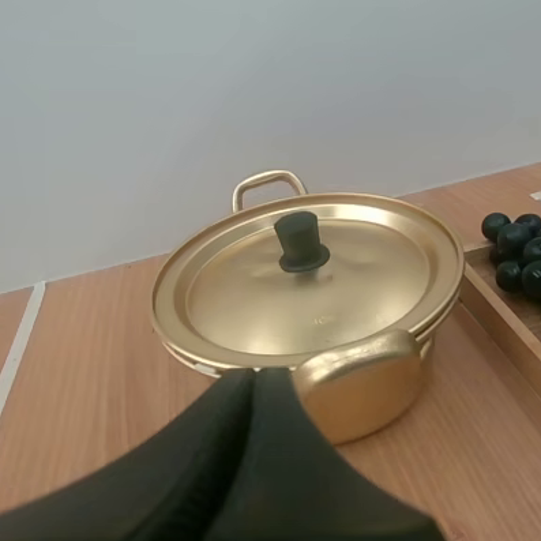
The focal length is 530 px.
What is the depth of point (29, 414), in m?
0.333
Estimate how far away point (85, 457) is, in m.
0.296
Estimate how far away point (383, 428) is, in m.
0.282
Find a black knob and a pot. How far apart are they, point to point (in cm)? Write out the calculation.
Black knob: at (297, 229), depth: about 27.2 cm
Pot: at (330, 286), depth: about 26.7 cm
Gap in the image plane: about 3.3 cm
Depth gap = 27.2 - 26.7 = 0.5 cm
Distance = sqrt(gap in the image plane^2 + depth gap^2) = sqrt(3.3^2 + 0.5^2) = 3.3 cm
